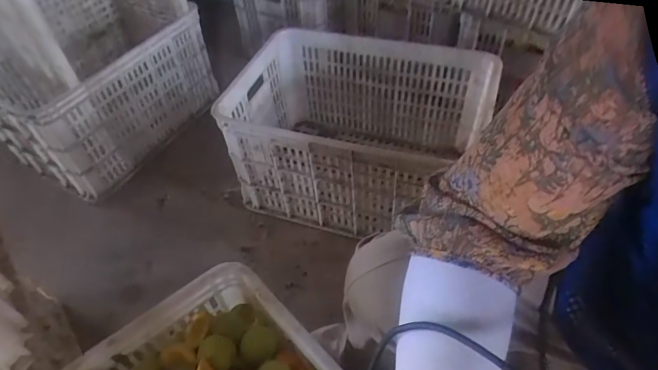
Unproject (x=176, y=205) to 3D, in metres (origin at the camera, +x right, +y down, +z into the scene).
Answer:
(-0.385, 0.051, 1.063)

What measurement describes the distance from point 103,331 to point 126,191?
0.352 m

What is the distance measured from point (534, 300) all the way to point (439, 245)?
149 millimetres

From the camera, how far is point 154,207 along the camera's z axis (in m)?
1.045

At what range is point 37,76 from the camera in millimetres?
1065

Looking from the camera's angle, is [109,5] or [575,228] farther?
[109,5]

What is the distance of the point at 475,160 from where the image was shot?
0.310 m

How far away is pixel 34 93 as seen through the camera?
1140 millimetres

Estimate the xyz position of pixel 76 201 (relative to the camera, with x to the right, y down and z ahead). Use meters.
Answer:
(-0.635, 0.042, 1.065)

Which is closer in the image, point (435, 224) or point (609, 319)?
point (435, 224)

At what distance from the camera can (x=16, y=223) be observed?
3.071 ft

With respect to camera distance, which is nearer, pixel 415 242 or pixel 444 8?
pixel 415 242

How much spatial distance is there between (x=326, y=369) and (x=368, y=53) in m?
0.730

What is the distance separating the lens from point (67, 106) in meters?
0.922

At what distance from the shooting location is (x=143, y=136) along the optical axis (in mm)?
1155

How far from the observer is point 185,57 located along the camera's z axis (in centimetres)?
118.2

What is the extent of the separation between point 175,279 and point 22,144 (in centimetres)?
54.7

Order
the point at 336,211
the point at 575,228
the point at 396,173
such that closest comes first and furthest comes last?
the point at 575,228 → the point at 396,173 → the point at 336,211

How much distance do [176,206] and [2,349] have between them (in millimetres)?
593

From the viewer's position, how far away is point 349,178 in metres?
0.815

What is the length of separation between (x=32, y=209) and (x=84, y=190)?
117mm

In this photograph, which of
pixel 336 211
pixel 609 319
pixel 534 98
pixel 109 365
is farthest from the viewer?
pixel 336 211

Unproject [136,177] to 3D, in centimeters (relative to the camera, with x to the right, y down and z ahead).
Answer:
(-47.6, -1.9, 104.5)
